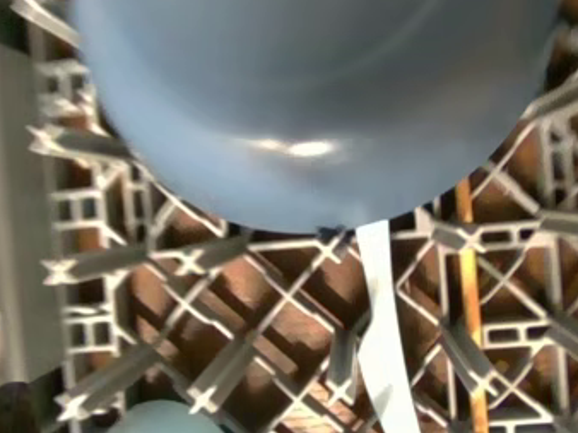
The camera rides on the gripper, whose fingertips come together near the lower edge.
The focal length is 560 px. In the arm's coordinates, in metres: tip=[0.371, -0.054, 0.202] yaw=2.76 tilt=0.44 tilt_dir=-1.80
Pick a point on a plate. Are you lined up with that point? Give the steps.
Plate: at (306, 59)
Spot straight below the gripper: (347, 294)
Error right in the picture ≈ -0.012 m
Error up in the picture ≈ 0.091 m
Picture right, in the arm's axes = (cos(yaw), sin(yaw)) = (cos(2.76), sin(2.76)) = (-0.928, 0.372)
Picture up, in the arm's axes = (-sin(yaw), cos(yaw)) = (-0.372, -0.928)
Move = error right × picture right + error up × picture up = -0.012 × (-0.928, 0.372) + 0.091 × (-0.372, -0.928) = (-0.023, -0.089) m
Target = tip + move = (0.371, -0.054) + (-0.023, -0.089) = (0.348, -0.143) m
Length of the move = √((-0.023)² + (-0.089)²) = 0.092 m
Lined up (within 0.02 m)? 0.092 ≥ 0.02, so no
